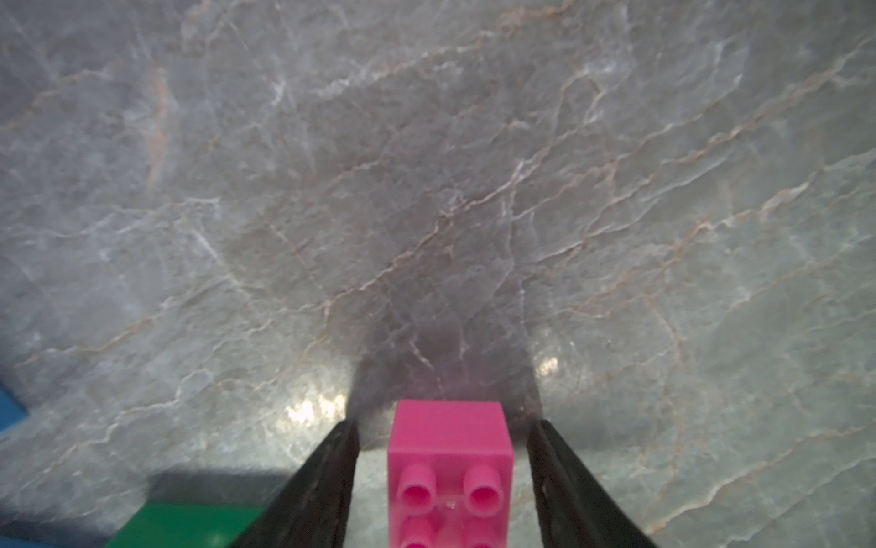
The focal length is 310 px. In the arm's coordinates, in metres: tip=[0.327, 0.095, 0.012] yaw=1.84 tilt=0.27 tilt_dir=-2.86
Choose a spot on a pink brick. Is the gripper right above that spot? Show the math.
Pink brick: pixel (451, 453)
Spot straight below the gripper: (442, 441)
Error right in the image ≈ 0.002 m
Error up in the image ≈ 0.012 m (measured parallel to the ground, though from here the point appears below the landing spot)
Image right, in the arm's axes = (cos(yaw), sin(yaw)) = (cos(1.84), sin(1.84)) = (-0.266, 0.964)
Image up, in the arm's axes = (-sin(yaw), cos(yaw)) = (-0.964, -0.266)
Move = error right · image right + error up · image up = 0.002 · (-0.266, 0.964) + 0.012 · (-0.964, -0.266) = (-0.012, -0.001) m
New position = tip + move = (0.327, 0.095) + (-0.012, -0.001) = (0.315, 0.094) m
Distance to move = √((-0.012)² + (-0.001)²) = 0.012 m
Lined up (within 0.02 m)? 0.012 < 0.02, so yes
